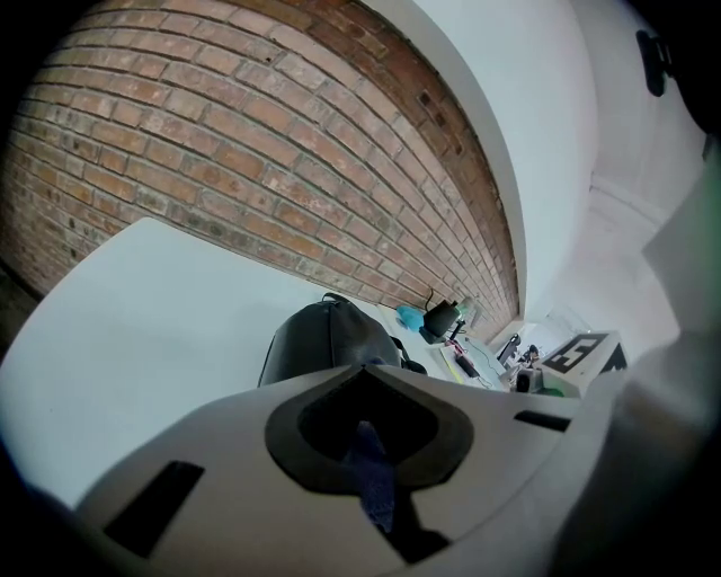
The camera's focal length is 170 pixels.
the surface at (245,353) depth from viewpoint - 0.24 meters
the surface at (365,145) camera range - 0.35 meters
less depth (the surface at (238,236) vs the surface at (236,357)) - The surface at (236,357)
line length the surface at (238,236) to the surface at (245,353) - 0.30 meters
the surface at (427,221) range from camera - 0.55 meters
range to the surface at (350,349) - 0.19 meters
the surface at (331,152) z distance from camera - 0.34 meters
